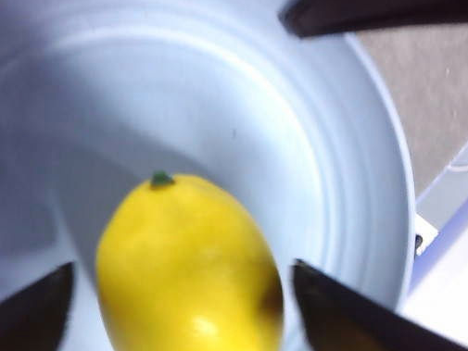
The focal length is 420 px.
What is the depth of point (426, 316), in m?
0.29
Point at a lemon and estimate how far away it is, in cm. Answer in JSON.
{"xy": [193, 291], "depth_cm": 11.3}
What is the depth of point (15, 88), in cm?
18.0
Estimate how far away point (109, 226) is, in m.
0.14
